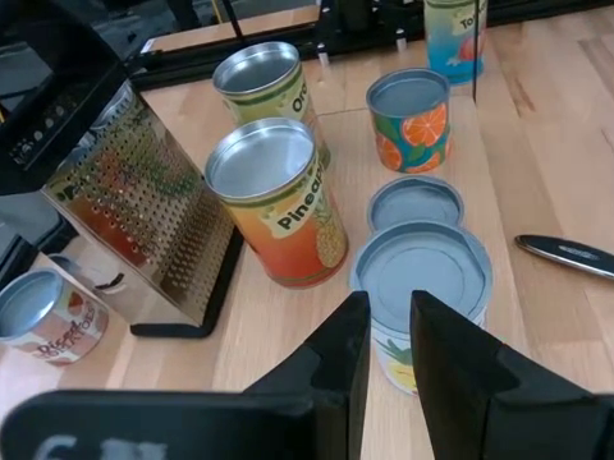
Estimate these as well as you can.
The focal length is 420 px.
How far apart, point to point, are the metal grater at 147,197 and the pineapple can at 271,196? 4.8 inches
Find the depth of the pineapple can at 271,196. 9.0 inches
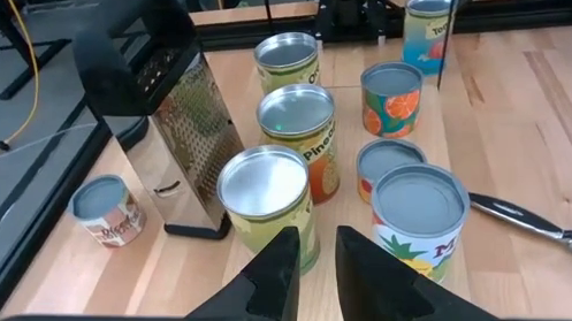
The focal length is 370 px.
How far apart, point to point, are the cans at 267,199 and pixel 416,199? 4.1 inches
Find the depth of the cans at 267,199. 10.3 inches
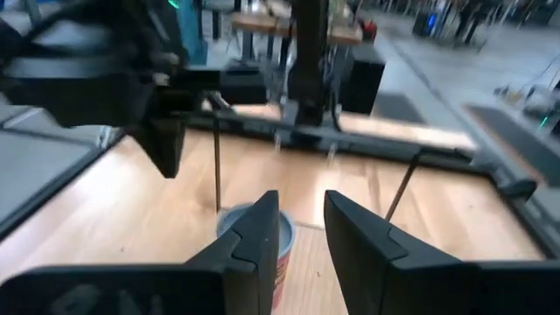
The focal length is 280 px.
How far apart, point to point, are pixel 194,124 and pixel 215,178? 6.9 inches
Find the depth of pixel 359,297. 3.0 inches
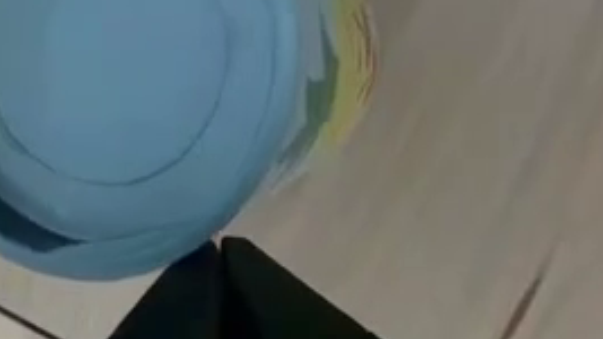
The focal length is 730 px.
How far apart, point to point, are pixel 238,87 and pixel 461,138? 5.1 inches
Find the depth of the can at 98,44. 4.0 inches
